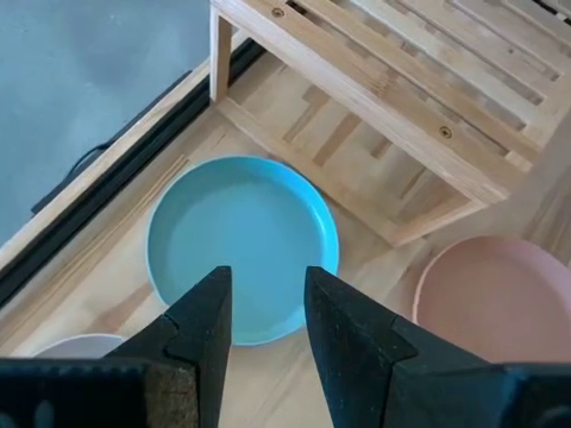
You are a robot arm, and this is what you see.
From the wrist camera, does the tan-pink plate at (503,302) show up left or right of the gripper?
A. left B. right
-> B.
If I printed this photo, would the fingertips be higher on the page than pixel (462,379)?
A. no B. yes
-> B.
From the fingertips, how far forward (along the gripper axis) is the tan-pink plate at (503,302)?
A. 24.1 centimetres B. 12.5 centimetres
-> A.
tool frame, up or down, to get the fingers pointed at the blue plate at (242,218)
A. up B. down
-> B.
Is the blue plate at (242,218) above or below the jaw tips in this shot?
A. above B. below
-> A.
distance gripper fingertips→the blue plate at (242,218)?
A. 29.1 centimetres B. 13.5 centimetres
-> A.
